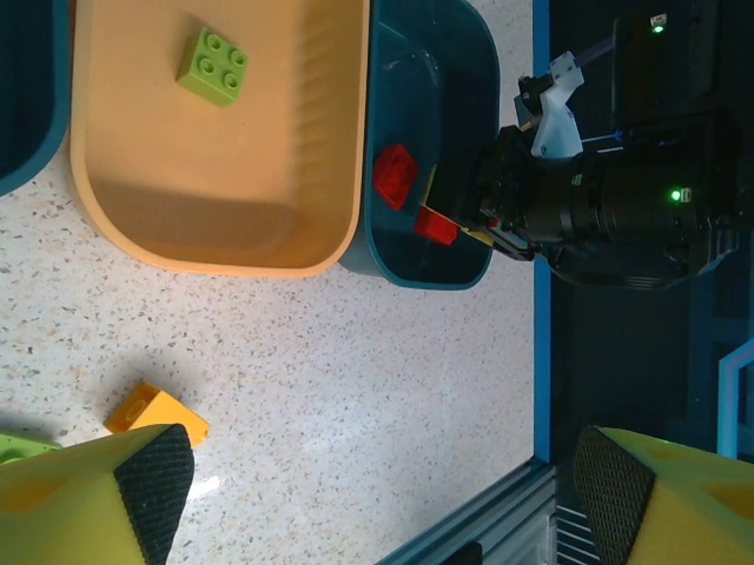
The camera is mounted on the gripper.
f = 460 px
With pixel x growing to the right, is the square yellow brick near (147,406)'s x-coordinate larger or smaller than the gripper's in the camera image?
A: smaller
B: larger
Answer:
A
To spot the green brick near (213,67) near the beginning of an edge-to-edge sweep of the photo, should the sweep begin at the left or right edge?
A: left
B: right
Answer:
A
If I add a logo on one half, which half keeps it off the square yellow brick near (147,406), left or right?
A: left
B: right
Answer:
B
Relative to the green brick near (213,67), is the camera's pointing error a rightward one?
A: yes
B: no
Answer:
A
